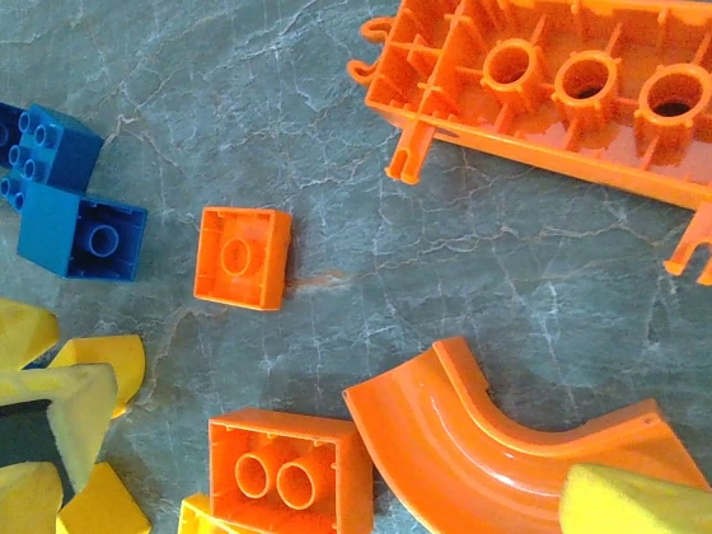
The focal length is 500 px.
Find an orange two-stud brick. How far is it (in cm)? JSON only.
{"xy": [285, 482], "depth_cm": 14.3}
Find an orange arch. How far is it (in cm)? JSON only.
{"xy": [483, 458], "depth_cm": 12.0}
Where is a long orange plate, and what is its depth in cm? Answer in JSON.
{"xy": [547, 88], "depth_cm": 11.1}
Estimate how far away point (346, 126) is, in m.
0.156
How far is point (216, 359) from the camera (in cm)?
18.6
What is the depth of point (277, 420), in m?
0.152
